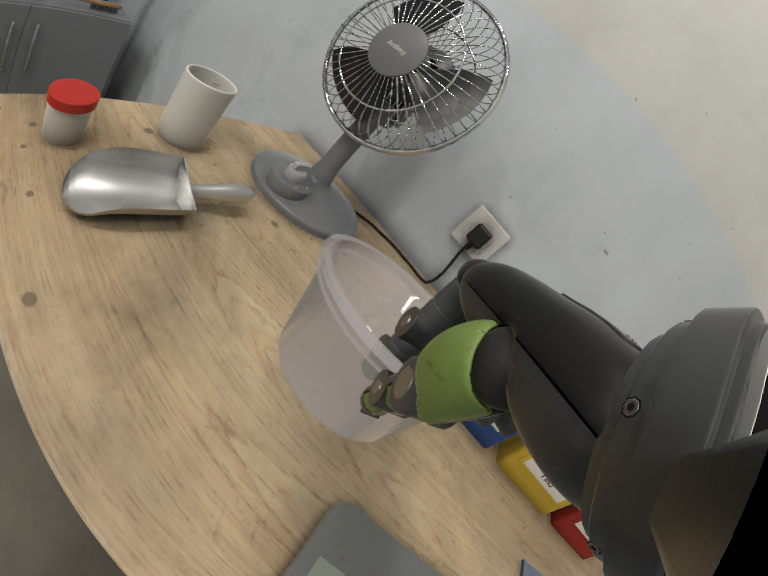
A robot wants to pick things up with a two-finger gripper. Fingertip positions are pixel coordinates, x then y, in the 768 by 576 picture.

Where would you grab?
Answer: [[34, 110], [100, 122]]

